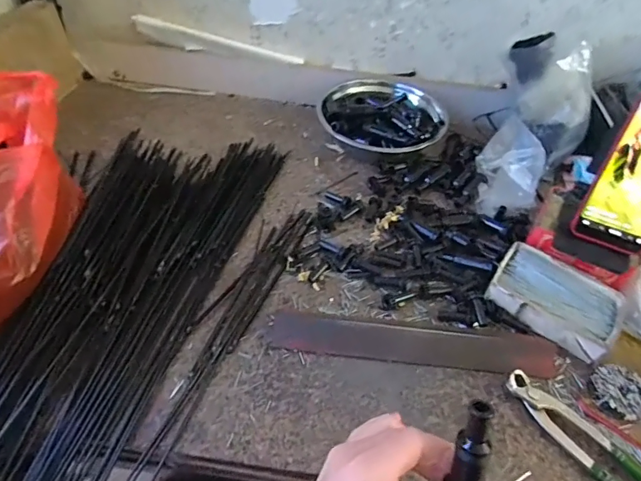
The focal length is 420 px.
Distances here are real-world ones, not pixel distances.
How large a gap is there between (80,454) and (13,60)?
0.58m

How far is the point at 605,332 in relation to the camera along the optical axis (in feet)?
1.46

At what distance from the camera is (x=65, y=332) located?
1.350 feet

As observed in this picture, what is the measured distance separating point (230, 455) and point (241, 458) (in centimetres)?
1.0

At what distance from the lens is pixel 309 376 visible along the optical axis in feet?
1.36

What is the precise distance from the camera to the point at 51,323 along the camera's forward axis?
41.2 cm

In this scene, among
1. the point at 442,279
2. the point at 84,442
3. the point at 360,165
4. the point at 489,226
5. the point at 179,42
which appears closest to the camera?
the point at 84,442

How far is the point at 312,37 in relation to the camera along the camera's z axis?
2.419 ft

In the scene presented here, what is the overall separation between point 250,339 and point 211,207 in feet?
0.63

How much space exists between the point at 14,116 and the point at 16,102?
15mm

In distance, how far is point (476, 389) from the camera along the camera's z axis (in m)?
0.42

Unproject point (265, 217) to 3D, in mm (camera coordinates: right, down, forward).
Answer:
(-74, -30, 563)

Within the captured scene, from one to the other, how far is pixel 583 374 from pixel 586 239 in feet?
0.51

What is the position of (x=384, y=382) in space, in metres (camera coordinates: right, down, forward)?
(0.063, 0.141, 0.417)

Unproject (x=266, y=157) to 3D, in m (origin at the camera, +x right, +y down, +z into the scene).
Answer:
(-0.082, -0.128, 0.644)

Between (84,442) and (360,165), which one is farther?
(360,165)

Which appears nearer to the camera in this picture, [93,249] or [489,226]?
[93,249]

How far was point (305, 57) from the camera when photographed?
0.76 metres

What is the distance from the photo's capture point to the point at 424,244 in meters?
0.53

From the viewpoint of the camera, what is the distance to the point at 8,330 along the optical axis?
0.40 m

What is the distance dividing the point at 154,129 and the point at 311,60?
1.004ft

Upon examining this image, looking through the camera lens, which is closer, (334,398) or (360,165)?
(334,398)

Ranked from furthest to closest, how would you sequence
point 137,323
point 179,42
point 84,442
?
1. point 179,42
2. point 137,323
3. point 84,442
